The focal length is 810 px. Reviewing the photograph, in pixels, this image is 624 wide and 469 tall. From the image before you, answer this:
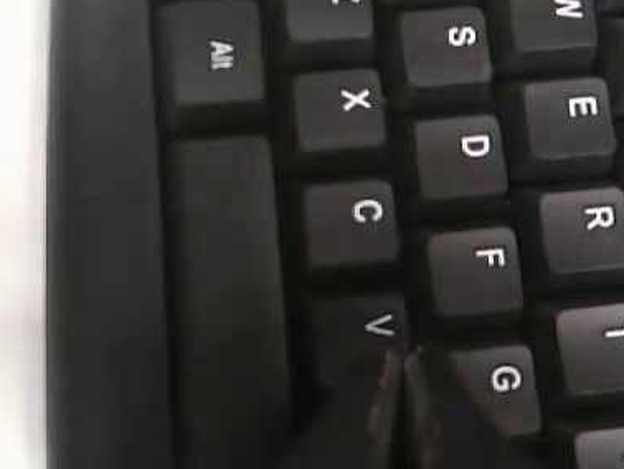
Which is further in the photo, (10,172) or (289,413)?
(10,172)

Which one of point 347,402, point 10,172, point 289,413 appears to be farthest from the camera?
point 10,172

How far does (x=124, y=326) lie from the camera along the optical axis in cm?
13.3

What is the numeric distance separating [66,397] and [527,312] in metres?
0.074

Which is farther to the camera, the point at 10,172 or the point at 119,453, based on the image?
the point at 10,172

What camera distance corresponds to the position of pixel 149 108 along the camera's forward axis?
0.139 metres

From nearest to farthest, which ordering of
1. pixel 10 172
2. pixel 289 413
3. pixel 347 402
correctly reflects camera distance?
pixel 347 402 < pixel 289 413 < pixel 10 172

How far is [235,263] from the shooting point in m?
0.131

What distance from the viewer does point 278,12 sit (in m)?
0.138

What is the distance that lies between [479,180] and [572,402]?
3.8 cm

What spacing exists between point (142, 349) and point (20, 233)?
1.41 inches

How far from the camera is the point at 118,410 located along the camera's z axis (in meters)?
0.131

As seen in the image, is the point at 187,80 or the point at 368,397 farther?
the point at 187,80

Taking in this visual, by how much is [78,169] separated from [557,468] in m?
0.091

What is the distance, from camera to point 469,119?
13.3 cm

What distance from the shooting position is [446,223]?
132mm

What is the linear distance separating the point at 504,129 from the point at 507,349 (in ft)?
0.121

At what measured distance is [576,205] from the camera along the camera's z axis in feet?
0.425

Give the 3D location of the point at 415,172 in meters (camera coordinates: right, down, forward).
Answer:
(0.017, -0.010, 0.132)

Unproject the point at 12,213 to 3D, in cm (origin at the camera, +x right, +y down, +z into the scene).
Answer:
(-5.3, -0.4, 15.1)

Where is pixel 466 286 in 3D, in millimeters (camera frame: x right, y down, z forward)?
(25, 8, 128)

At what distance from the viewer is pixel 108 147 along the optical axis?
0.454 ft

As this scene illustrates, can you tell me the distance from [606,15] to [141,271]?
0.090 m
